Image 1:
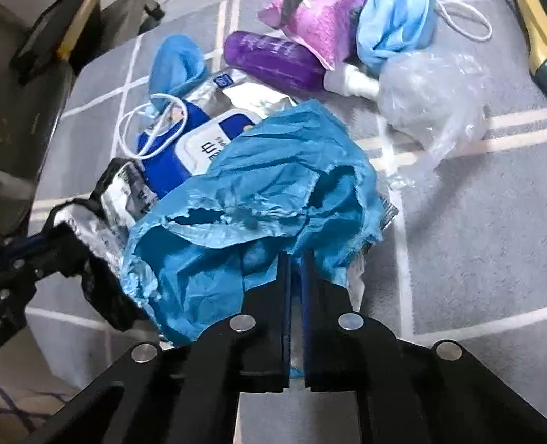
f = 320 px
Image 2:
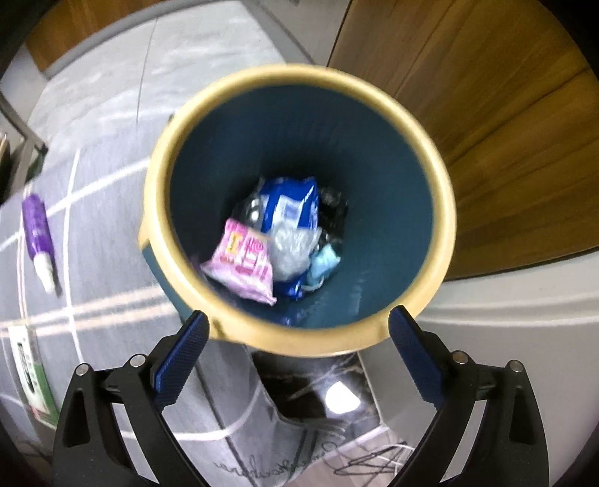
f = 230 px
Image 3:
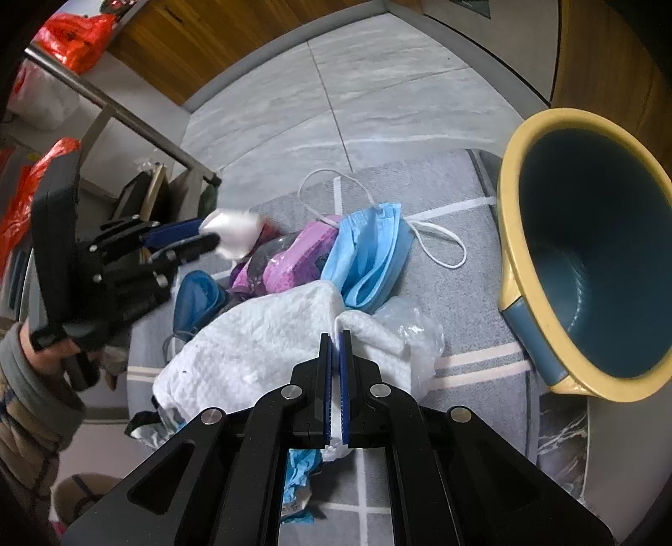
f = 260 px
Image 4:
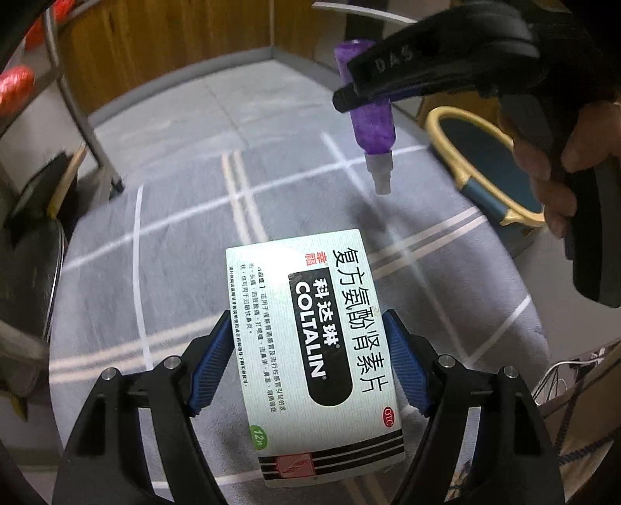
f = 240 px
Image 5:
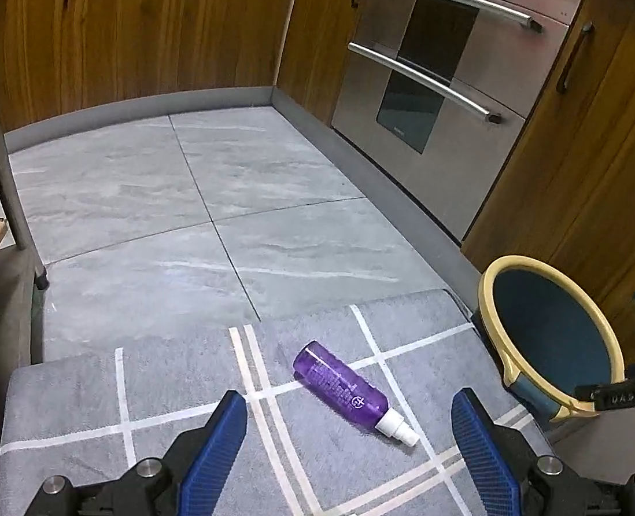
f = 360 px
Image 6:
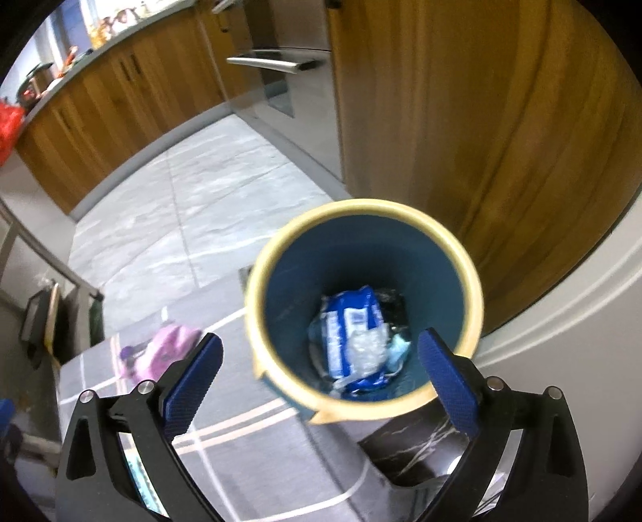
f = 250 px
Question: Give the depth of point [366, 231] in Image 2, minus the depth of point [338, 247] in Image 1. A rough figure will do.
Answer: 17 centimetres

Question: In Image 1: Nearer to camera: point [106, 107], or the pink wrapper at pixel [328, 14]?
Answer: the pink wrapper at pixel [328, 14]

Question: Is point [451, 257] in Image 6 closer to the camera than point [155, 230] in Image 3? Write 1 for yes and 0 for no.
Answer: 0

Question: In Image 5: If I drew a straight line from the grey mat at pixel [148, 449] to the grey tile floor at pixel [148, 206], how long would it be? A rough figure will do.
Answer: 71 centimetres

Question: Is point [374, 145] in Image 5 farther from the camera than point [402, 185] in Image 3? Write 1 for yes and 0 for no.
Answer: 1

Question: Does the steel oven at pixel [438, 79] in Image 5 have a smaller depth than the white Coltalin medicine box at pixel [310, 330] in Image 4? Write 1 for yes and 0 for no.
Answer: 0

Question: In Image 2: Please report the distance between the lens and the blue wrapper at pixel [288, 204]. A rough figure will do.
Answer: 32 centimetres

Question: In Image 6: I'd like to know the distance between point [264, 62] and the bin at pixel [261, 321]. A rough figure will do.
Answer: 53 centimetres

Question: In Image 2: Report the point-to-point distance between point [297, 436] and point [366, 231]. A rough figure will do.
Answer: 29 centimetres

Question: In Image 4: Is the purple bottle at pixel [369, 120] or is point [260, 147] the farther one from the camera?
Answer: point [260, 147]

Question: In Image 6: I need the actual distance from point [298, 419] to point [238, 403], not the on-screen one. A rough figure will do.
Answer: 7 centimetres

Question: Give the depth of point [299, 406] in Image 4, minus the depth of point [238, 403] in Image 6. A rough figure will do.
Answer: -14 centimetres

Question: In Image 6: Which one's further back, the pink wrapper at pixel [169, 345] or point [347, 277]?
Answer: point [347, 277]

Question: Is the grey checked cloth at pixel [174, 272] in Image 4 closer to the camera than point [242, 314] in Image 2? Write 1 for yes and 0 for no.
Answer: 0

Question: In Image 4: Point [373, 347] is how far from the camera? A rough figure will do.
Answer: 10 centimetres

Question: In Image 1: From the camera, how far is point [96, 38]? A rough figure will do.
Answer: 56 centimetres

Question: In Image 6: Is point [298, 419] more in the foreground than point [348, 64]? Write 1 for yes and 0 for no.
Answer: 1

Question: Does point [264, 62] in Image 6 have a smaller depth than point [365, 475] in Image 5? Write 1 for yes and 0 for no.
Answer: 0

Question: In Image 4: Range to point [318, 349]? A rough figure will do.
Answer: 10 centimetres

